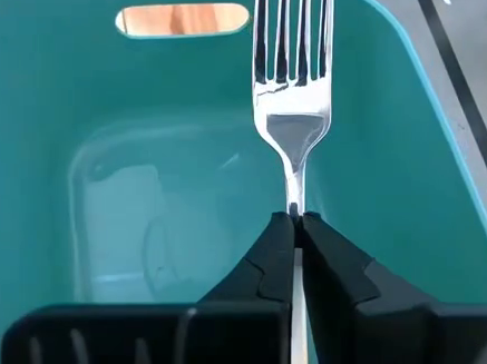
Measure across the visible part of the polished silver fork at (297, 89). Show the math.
Real span ≈ 2.4 cm
Endpoints: (253, 88), (330, 90)
Apparent span = √((330 − 253)² + (90 − 88)²) = 77 px
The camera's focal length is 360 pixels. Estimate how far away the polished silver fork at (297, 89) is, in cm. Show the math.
Distance from the camera = focal length × real span ÷ apparent span = 360 × 2.4 ÷ 77 = 11.2 cm
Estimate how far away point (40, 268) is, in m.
0.125
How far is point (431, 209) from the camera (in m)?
0.121
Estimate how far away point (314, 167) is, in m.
0.178
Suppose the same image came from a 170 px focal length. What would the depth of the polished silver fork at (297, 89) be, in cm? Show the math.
Distance from the camera = focal length × real span ÷ apparent span = 170 × 2.4 ÷ 77 = 5.3 cm
